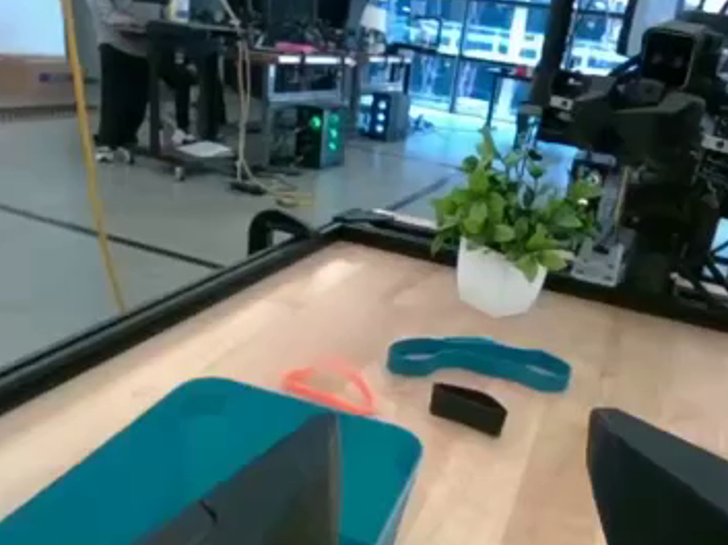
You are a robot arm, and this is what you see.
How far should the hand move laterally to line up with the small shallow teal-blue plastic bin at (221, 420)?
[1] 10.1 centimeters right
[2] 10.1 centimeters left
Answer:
2
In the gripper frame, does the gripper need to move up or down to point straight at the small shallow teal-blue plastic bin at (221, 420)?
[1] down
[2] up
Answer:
1
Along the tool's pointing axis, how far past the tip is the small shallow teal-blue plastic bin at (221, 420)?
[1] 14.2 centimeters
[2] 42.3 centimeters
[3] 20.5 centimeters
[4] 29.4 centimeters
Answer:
3
